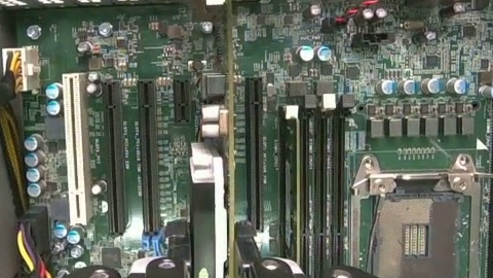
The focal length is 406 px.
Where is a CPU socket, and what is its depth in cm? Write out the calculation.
Position in the image: (416, 227)
Endpoints: (351, 230), (479, 230)
Size in the image = 479 - 351 = 128 px
Real size: about 7.6 cm
Depth = focal length * real size / size in the image = 406 * 7.6 / 128 = 24.1 cm
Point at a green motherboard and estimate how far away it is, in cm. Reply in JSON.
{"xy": [139, 53], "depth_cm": 23.5}
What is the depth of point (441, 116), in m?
0.23
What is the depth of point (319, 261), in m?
0.24
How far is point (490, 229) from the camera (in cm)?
23.9
